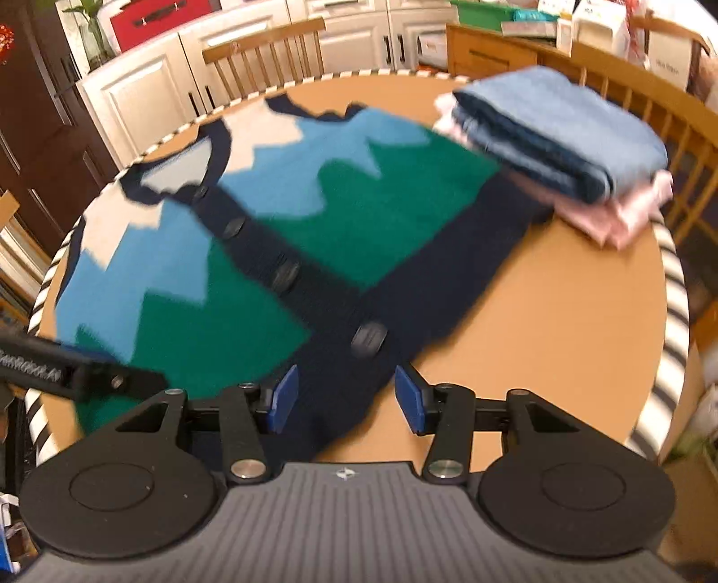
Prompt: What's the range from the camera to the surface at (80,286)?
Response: 31.0 cm

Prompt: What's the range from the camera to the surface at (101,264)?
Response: 32.8 cm

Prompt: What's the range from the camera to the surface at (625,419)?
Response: 16.3 cm

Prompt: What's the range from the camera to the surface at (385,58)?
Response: 117.3 cm

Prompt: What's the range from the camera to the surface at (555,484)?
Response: 4.7 cm

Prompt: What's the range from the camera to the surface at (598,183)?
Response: 22.2 cm

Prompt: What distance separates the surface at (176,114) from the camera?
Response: 103.3 cm

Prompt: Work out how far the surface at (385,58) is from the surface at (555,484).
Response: 156.3 cm

